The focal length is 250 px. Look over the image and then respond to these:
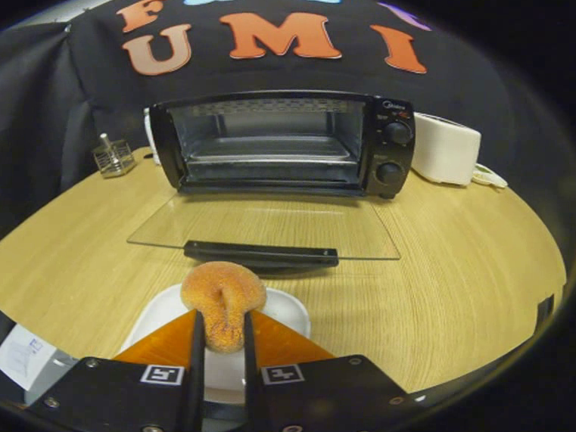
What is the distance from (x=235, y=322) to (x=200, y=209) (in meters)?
0.27

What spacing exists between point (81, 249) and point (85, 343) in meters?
0.19

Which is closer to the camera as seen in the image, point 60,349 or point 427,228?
point 60,349

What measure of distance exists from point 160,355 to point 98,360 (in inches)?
1.04

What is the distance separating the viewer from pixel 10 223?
478mm

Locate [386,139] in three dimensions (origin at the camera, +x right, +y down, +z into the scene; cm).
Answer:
(12.8, -10.8, 28.1)

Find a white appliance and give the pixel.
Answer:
(445,149)

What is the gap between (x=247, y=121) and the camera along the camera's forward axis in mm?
504

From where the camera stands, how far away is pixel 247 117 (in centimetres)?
49.7

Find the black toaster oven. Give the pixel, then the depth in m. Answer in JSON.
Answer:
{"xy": [280, 143], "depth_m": 0.425}

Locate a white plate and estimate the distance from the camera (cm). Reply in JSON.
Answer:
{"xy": [290, 308], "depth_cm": 18.1}

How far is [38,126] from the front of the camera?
529 mm

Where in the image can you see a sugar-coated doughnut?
(222, 299)

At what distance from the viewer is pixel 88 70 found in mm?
580

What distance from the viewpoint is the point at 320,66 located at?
24.17 inches

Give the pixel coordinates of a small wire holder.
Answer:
(113, 156)

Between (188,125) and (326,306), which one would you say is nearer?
(326,306)

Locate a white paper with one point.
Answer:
[21, 355]

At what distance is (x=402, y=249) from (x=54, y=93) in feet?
4.05

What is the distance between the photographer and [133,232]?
301 millimetres

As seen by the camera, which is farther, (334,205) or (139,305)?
(334,205)

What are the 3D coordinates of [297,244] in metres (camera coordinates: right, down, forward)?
(0.011, 0.037, 0.281)

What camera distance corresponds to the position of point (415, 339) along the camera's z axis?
0.18 meters
